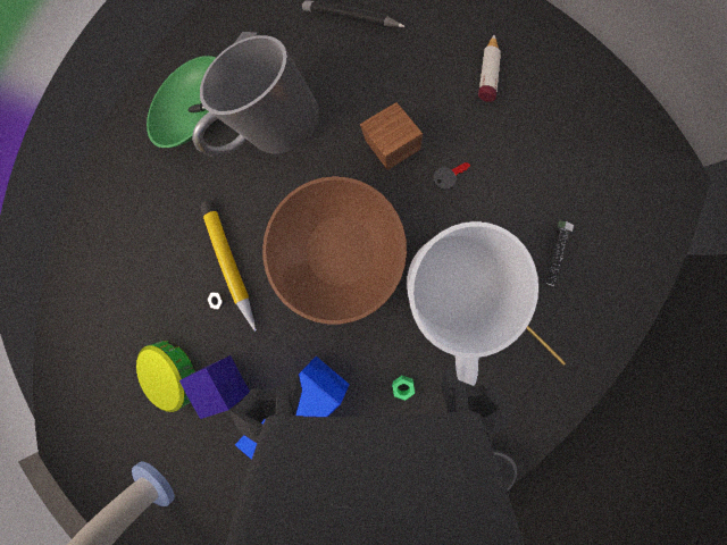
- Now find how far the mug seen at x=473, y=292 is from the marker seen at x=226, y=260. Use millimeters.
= 237
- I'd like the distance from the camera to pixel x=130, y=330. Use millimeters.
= 313
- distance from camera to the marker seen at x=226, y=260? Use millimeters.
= 270
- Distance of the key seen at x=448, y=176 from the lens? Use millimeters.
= 250
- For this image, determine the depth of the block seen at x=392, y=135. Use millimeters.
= 222
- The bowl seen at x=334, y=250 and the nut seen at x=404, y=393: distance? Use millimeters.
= 150
